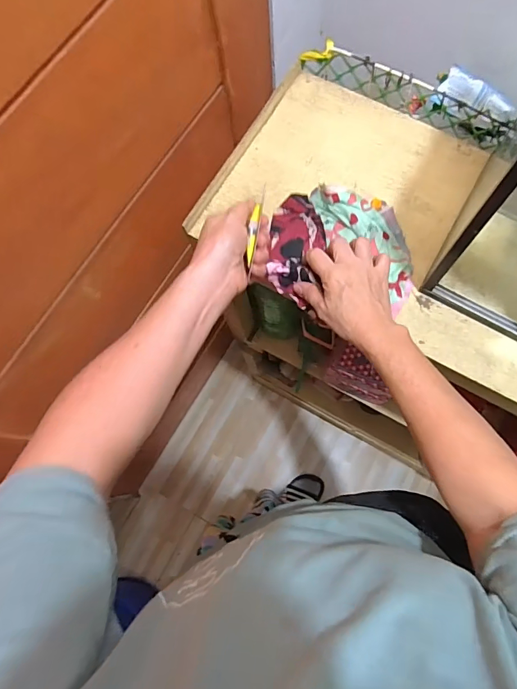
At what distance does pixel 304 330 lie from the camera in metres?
0.813

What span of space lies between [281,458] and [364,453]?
262mm

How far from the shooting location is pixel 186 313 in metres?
0.374

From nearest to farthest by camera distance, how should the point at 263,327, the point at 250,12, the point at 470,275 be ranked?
1. the point at 470,275
2. the point at 250,12
3. the point at 263,327

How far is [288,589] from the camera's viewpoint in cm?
26.7

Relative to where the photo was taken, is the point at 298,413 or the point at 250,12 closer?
the point at 250,12

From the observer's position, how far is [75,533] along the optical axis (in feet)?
0.883

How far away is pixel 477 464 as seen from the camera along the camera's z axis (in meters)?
0.328

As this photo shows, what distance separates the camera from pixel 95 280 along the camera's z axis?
0.651 m

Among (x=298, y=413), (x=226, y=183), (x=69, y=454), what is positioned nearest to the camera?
(x=69, y=454)

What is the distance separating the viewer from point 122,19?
47.9 centimetres

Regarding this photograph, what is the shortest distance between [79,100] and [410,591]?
0.557 meters

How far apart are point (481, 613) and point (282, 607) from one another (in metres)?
0.122

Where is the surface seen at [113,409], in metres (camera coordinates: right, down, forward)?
(-0.110, 0.052, 0.337)

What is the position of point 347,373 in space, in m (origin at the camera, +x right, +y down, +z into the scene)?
(0.165, 0.054, 0.745)

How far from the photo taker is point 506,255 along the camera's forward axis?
493 mm

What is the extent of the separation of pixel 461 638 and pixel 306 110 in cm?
59.0

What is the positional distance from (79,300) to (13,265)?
12.6 centimetres

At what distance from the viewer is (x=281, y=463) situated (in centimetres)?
128.2

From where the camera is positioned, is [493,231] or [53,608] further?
[493,231]

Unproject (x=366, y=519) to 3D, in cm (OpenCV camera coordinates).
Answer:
(11.1, 17.9, 41.2)

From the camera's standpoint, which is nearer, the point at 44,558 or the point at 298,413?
the point at 44,558
